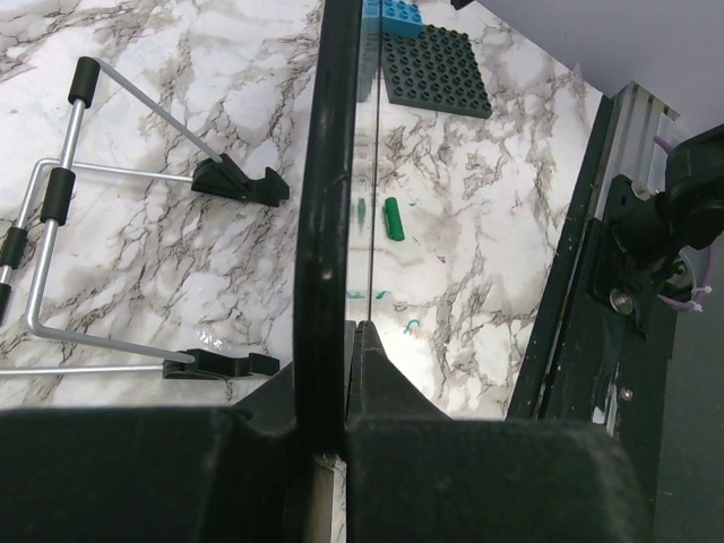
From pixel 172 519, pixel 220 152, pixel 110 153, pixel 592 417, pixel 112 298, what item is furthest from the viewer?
pixel 592 417

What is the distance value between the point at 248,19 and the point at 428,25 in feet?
0.710

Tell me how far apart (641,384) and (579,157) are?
0.283m

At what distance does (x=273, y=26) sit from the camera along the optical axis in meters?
0.455

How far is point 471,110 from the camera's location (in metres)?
0.501

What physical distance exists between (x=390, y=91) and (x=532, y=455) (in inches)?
19.09

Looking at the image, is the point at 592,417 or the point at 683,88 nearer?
the point at 592,417

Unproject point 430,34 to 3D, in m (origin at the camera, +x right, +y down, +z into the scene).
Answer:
(0.078, -0.291, 0.527)

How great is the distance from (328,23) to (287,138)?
343 millimetres

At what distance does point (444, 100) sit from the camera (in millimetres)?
491

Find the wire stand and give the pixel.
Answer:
(69,192)

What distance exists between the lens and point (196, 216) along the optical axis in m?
0.345

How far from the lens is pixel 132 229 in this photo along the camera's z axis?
1.064ft

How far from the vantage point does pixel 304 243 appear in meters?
0.069

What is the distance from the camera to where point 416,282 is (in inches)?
15.48

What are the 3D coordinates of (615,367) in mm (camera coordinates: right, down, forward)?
(248, 89, 433)

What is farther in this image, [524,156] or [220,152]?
[524,156]

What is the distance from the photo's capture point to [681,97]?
0.645 m
